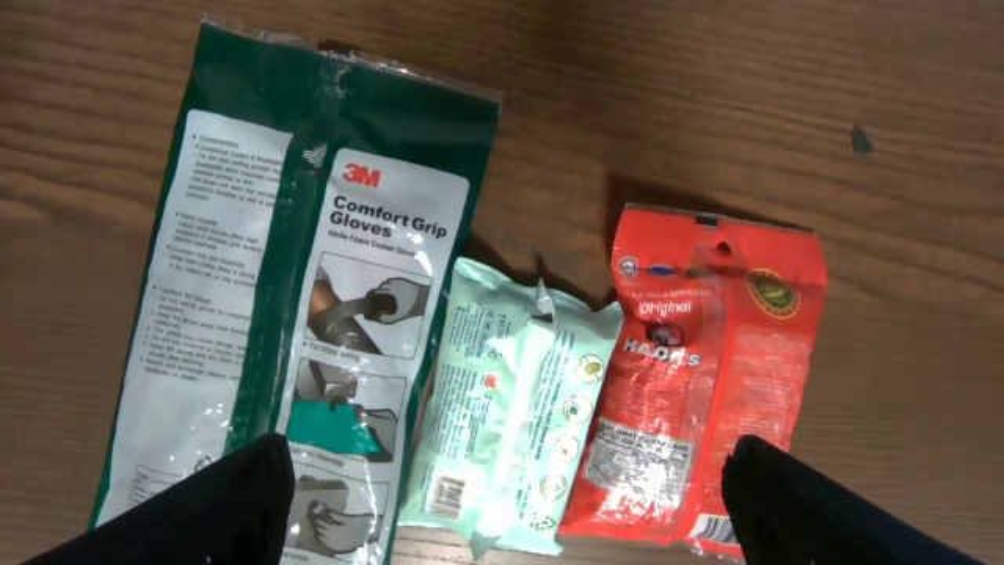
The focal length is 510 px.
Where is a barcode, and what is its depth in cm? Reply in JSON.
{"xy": [447, 493], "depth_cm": 23.0}
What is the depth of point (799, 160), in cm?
26.1
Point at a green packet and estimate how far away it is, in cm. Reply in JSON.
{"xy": [527, 342], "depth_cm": 22.5}
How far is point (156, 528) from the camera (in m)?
0.060
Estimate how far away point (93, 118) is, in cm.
22.8
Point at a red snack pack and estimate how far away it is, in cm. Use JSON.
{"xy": [719, 277], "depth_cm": 23.2}
